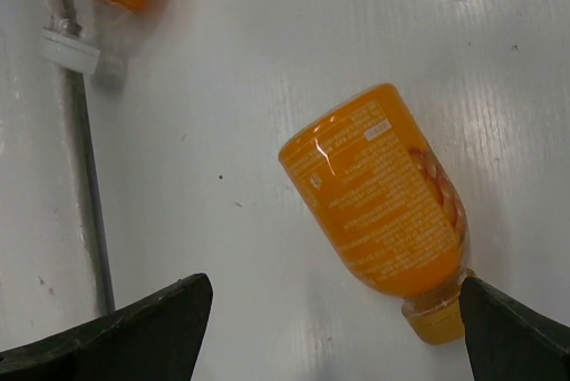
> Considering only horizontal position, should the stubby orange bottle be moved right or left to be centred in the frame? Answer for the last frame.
left
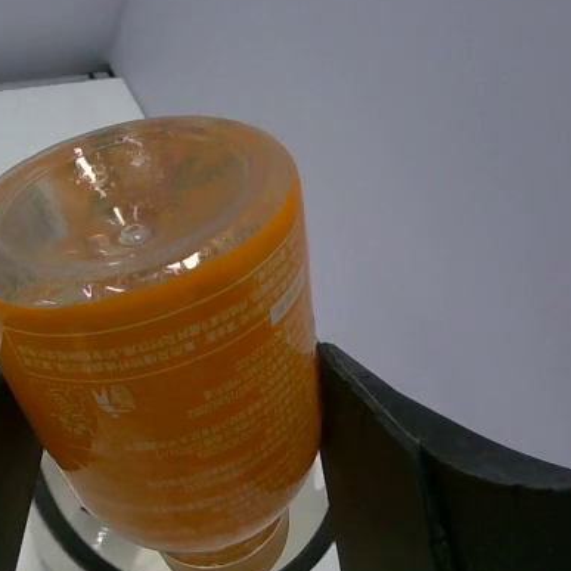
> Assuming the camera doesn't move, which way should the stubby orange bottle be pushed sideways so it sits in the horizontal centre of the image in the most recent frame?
right
